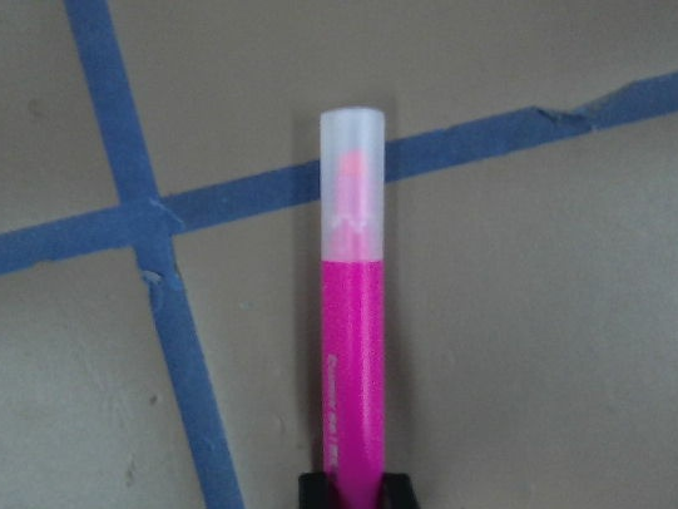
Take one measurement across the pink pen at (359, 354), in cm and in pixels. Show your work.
Real size ≈ 1.5 cm
Edge pixels: (322, 354), (382, 354)
Size in the image = 382 − 322 = 60 px
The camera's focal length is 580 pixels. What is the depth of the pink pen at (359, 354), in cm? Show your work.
Depth = focal length × real size / size in the image = 580 × 1.5 / 60 = 14.5 cm
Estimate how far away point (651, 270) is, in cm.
15.7
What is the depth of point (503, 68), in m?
0.148
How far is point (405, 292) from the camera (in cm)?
15.5
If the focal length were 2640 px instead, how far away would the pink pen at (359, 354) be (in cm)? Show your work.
Depth = focal length × real size / size in the image = 2640 × 1.5 / 60 = 66.0 cm
